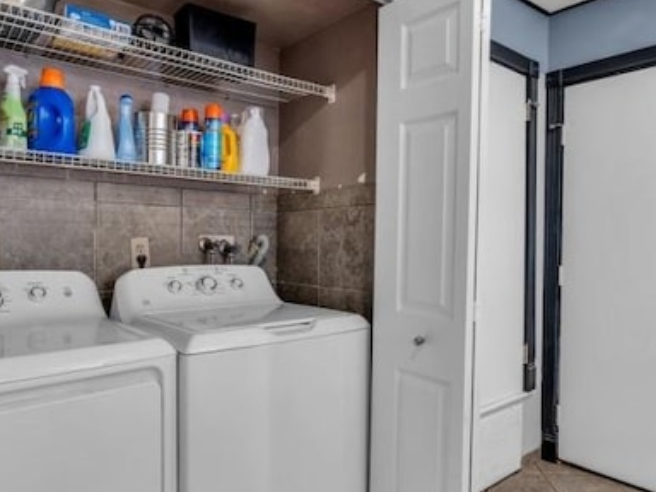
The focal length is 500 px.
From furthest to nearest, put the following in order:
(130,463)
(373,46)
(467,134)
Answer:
(373,46), (467,134), (130,463)

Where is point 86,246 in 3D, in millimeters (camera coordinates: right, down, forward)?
(-858, 3, 1789)

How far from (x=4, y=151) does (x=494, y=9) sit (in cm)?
235

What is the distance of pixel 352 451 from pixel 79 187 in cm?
133

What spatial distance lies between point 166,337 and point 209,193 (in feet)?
2.86

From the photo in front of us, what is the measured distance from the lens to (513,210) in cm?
272

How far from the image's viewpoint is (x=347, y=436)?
168cm

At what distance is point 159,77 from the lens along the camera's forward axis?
191 centimetres

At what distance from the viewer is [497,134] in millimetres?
2638

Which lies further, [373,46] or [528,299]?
[528,299]

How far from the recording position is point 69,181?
5.76 feet

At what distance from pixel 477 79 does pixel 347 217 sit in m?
0.72

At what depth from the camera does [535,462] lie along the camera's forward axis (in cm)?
284

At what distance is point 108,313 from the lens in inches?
71.0

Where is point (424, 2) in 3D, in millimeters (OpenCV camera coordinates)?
(307, -771, 1569)

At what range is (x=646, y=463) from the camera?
249 centimetres

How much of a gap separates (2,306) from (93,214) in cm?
46

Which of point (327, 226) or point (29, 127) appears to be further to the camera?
point (327, 226)

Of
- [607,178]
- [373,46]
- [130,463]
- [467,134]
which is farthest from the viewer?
[607,178]

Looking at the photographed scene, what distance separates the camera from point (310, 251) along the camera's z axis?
83.1 inches

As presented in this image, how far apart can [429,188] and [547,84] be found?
70.2 inches

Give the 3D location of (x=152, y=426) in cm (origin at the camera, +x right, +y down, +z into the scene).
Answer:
(-43, 45, 124)

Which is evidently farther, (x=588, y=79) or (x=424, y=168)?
(x=588, y=79)
